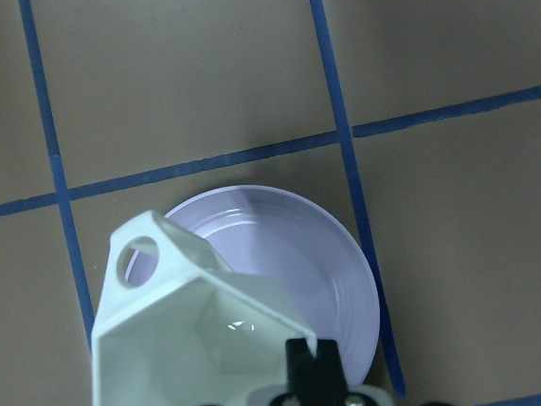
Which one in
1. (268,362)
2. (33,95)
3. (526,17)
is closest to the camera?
(268,362)

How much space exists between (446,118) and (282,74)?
134mm

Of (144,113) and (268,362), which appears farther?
(144,113)

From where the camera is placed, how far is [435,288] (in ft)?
1.14

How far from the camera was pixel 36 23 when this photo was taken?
0.37 meters

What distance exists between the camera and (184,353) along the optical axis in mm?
206

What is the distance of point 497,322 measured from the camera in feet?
1.12

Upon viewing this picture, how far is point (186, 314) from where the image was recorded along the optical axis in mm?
200

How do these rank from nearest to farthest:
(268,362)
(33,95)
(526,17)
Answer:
(268,362) → (526,17) → (33,95)

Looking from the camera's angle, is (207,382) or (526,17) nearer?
(207,382)

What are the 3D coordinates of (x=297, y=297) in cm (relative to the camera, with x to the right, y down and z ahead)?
(2.2, 7.5, 35.0)

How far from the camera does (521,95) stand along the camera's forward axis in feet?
1.10

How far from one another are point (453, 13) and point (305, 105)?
0.444 ft

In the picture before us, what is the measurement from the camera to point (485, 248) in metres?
0.34

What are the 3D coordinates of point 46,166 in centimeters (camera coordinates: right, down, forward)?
(-18.6, -3.0, 37.0)

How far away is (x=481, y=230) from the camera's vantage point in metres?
0.34

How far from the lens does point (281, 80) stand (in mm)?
351

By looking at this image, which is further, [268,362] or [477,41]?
[477,41]

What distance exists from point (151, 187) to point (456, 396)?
0.30 metres

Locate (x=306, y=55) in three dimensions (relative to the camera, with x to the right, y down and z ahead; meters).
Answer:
(0.029, -0.118, 0.349)

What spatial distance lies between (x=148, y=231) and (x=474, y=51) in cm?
28.7

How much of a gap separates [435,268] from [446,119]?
11.8 cm

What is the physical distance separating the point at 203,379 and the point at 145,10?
0.958 feet
